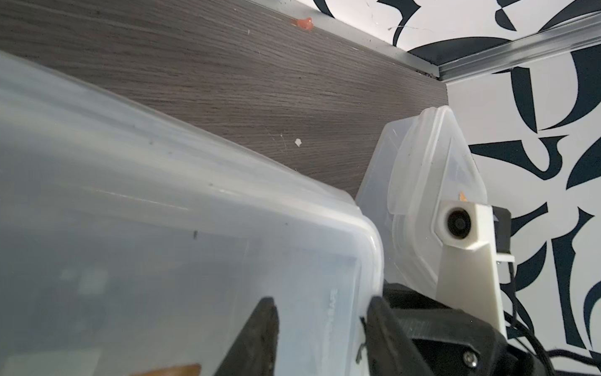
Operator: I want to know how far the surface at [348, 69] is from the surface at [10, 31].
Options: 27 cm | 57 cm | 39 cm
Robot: 27 cm
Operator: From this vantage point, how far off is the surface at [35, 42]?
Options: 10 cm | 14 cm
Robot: 14 cm
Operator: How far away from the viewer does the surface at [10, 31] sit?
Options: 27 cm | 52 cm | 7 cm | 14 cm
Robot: 14 cm
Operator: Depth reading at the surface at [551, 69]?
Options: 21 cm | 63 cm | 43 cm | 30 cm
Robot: 43 cm
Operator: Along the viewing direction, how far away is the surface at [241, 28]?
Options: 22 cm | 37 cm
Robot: 22 cm
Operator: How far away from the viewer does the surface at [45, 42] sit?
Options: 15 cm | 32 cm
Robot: 15 cm
